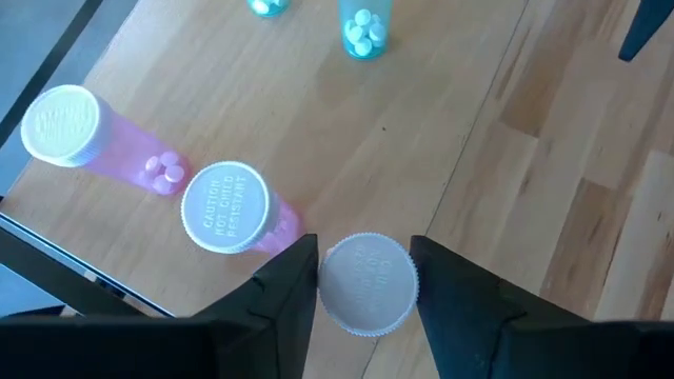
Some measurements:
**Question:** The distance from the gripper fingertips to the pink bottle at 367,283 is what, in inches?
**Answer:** 0.8 in.

